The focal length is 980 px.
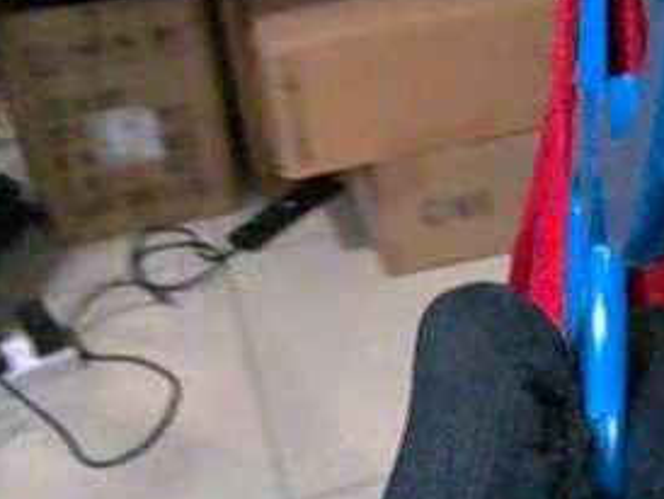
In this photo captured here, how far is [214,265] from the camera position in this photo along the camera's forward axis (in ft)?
5.061

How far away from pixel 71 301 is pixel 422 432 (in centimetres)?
149.0

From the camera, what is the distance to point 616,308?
0.082 meters

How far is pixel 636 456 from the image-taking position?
0.071m

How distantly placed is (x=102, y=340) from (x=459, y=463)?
1402mm

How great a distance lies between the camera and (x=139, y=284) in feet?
5.006

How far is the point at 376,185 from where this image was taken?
137.7cm

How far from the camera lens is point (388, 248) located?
143.0 centimetres

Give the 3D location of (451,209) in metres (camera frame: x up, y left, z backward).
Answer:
(0.058, -0.176, -1.406)

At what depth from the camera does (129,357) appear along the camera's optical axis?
1.391 meters

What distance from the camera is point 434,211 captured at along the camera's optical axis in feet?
4.612

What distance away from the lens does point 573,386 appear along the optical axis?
0.251ft

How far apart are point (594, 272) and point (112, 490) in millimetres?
1175

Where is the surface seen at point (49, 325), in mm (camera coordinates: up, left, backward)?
(-104, 378, -1429)

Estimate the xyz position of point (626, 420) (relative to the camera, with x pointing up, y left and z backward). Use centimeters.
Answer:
(-1.4, -2.3, -7.5)

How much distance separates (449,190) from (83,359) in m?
0.550

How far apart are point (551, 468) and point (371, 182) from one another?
1318 mm
